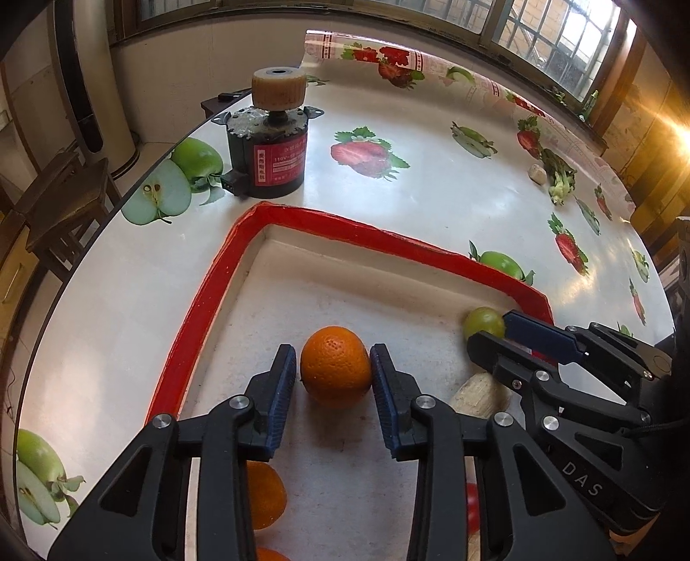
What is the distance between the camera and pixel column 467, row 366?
The distance between the lens and pixel column 467, row 366 is 13.9 centimeters.
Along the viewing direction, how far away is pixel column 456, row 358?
The camera sees pixel column 456, row 358 at a depth of 14.1 centimeters.
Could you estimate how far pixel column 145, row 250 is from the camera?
The z-distance from the camera to pixel column 145, row 250 is 14.2 centimeters.
